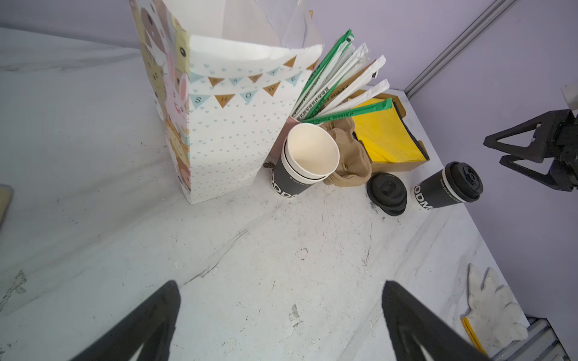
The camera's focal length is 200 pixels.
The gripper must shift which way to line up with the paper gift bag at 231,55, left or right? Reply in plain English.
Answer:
For alignment with the paper gift bag at 231,55, the direction of travel is left.
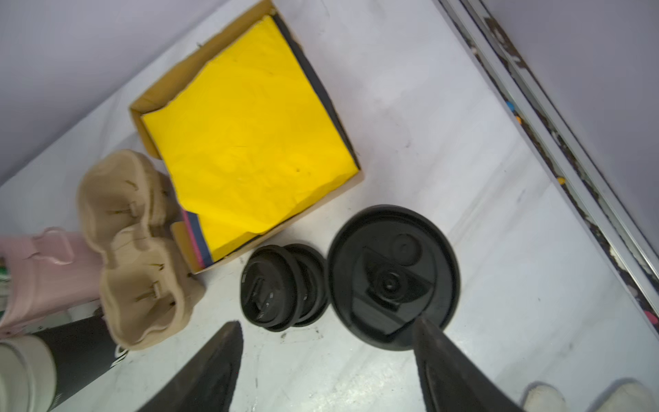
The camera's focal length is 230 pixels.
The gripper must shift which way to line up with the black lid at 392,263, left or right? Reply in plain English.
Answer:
For alignment with the black lid at 392,263, the direction of travel is right.
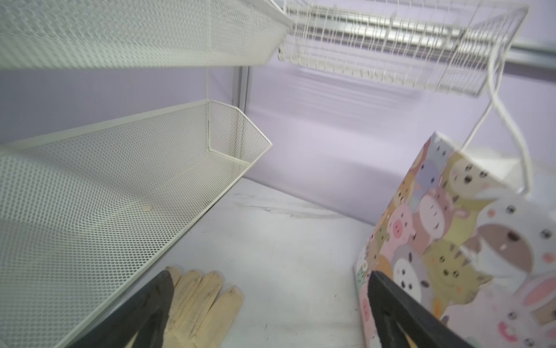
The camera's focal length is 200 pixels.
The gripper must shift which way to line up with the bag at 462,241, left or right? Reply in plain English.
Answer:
For alignment with the bag at 462,241, the direction of travel is right.
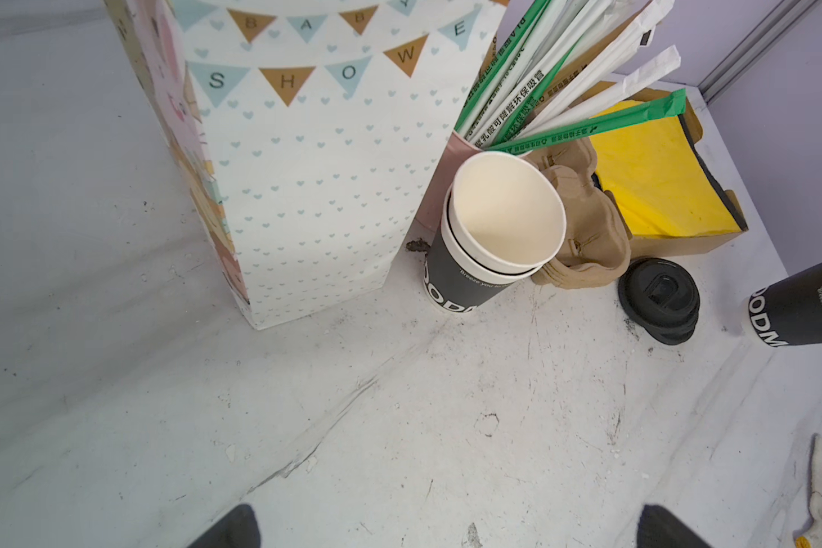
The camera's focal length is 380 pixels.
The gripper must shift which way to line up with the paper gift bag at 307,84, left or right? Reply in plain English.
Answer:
For alignment with the paper gift bag at 307,84, the direction of travel is left.
